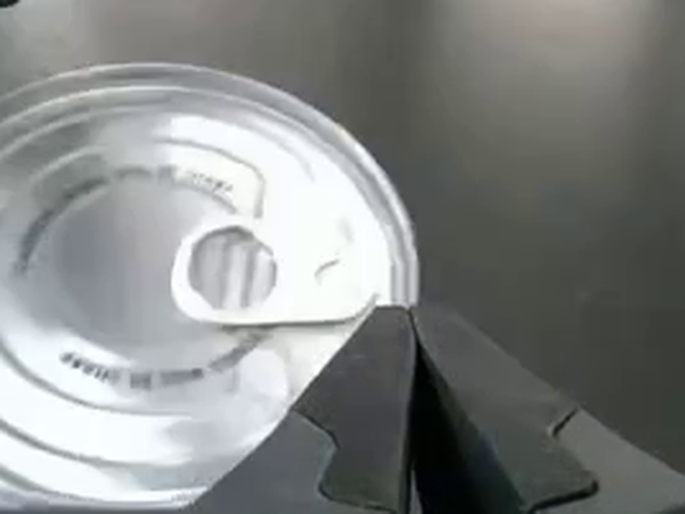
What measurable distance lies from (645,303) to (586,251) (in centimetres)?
1.7

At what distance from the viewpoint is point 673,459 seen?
15.9 cm

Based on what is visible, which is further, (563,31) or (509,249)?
(563,31)

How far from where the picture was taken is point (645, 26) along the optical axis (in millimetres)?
246

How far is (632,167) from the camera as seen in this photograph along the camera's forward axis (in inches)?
8.14

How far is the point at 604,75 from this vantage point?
227 mm

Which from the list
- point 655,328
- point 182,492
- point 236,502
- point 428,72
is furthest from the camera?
point 428,72

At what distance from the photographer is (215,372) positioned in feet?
0.446

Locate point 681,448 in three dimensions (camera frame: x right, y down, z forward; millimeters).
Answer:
(65, 36, 161)

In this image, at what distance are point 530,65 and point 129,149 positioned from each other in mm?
122

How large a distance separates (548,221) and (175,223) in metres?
0.089

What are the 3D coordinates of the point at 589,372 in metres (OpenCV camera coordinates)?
(0.050, 0.023, 0.168)

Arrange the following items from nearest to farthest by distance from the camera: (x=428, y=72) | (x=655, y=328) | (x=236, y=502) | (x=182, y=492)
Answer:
(x=236, y=502), (x=182, y=492), (x=655, y=328), (x=428, y=72)

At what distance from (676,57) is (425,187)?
10.1 centimetres

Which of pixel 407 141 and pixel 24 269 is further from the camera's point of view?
pixel 407 141

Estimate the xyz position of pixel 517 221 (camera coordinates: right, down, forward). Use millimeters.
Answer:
(40, -8, 190)

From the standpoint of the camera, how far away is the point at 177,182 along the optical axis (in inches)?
5.92

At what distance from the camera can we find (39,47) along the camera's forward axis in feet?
0.651

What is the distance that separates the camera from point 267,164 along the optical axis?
152mm

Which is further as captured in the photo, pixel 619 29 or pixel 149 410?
pixel 619 29

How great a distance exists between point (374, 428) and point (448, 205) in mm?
122

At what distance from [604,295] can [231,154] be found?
3.42 inches

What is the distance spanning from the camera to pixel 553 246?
0.187 m
